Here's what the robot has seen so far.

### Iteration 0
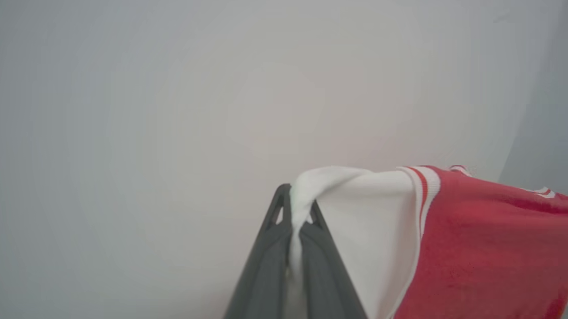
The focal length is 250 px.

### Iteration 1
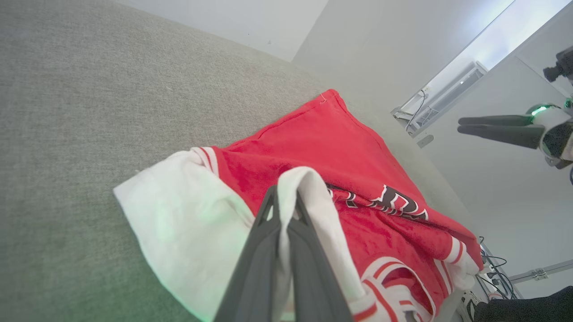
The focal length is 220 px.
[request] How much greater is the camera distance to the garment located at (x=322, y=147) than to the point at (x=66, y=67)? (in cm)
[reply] Depth difference is 11.5cm.
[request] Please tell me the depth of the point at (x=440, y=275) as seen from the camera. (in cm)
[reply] I'd say 24.4cm.
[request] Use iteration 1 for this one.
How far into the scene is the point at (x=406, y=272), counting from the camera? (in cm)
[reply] The camera is 21.3cm from the point at (x=406, y=272).
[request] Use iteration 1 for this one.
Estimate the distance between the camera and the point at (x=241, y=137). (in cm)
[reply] 19.6cm.
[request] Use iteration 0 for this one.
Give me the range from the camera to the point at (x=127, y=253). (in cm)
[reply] Somewhere near 32.2cm.
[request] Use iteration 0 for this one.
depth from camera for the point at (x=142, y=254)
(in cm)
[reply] I'd say 32.8cm.
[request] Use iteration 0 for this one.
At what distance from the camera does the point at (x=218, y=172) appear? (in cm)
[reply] About 33.8cm from the camera.
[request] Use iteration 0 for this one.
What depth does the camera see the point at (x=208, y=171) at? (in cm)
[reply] It's roughly 33.3cm from the lens.
